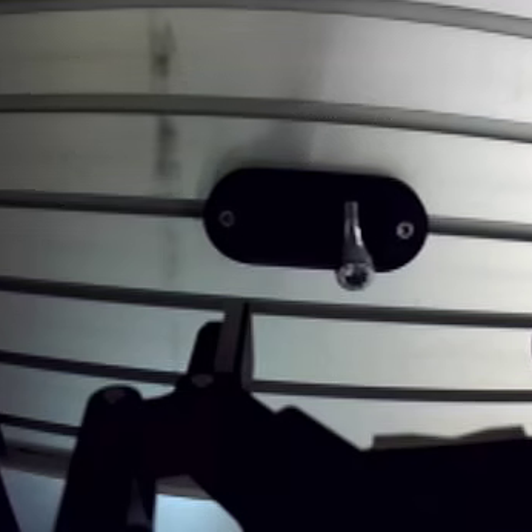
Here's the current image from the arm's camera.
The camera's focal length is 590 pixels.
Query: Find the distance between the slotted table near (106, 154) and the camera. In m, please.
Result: Roughly 0.27 m
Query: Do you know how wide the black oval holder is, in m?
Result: Roughly 0.04 m
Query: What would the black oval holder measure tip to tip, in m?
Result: Roughly 0.10 m
